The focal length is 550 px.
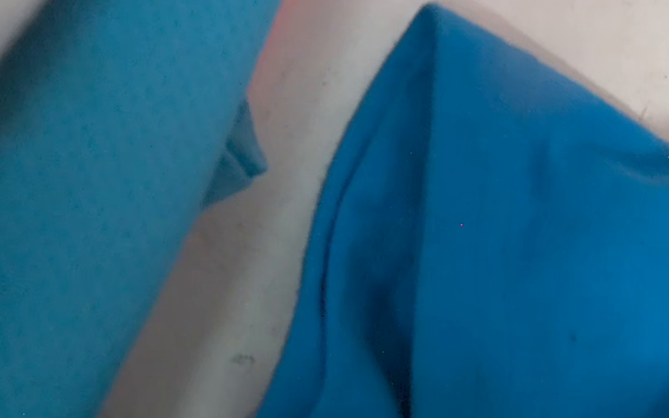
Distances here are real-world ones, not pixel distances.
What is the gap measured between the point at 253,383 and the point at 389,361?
24 millimetres

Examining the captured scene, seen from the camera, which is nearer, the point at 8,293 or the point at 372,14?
the point at 8,293

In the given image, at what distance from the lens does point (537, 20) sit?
0.11 meters

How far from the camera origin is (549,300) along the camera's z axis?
96mm

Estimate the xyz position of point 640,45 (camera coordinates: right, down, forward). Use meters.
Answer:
(0.067, -0.033, 0.109)

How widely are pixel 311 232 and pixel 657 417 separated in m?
0.07

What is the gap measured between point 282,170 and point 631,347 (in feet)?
0.23

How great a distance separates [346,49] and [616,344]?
7.2cm

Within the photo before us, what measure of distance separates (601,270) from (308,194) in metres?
0.06

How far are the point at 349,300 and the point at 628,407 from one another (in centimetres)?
5.5

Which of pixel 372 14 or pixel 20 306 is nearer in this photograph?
pixel 20 306

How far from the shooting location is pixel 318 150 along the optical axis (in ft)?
0.34

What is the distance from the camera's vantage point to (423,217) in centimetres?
9.6

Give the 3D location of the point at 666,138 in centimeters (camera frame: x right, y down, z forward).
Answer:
(7.2, -1.4, 10.8)

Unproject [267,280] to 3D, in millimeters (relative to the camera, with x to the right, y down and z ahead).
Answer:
(-11, 12, 101)

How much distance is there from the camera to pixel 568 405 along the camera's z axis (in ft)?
0.31

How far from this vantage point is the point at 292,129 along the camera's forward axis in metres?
0.10

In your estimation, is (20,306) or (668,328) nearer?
(20,306)

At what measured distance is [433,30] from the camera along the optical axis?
3.98 inches

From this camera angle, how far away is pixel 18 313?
0.06 m

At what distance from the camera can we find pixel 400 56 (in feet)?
0.34
